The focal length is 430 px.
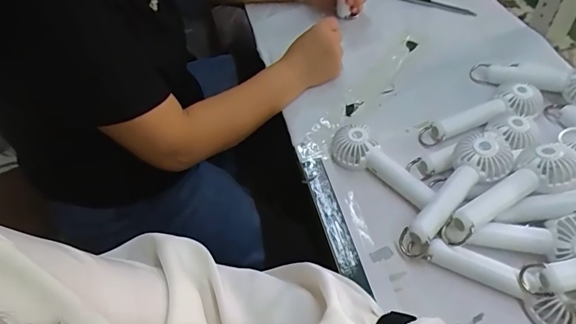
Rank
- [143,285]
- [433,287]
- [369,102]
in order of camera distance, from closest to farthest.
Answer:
[143,285] < [433,287] < [369,102]

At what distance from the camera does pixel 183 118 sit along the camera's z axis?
0.487m

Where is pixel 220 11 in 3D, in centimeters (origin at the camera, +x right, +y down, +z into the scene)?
(-21.3, -47.5, 136.4)

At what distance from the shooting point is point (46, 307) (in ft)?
0.720

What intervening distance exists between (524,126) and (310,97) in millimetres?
267

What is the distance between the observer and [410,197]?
488mm

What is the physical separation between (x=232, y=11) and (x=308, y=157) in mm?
977

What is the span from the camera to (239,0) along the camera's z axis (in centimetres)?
81.7

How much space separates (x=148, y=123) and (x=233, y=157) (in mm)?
602

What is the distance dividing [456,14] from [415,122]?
0.856ft

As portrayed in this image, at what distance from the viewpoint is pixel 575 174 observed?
0.432 m

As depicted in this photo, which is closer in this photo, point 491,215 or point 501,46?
point 491,215

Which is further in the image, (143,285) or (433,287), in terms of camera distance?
(433,287)

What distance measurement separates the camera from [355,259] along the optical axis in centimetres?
44.3

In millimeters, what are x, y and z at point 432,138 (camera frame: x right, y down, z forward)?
(179, -29, 534)

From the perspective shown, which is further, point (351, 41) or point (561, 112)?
point (351, 41)

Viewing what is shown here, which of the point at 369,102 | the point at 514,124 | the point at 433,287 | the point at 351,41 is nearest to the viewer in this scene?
the point at 433,287

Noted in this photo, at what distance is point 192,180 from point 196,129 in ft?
0.804

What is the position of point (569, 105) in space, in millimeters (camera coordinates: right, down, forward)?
(346, -70, 530)

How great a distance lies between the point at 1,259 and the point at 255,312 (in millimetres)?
171

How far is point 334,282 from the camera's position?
1.060 ft

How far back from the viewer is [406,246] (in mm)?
441

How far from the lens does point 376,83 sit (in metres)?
0.609
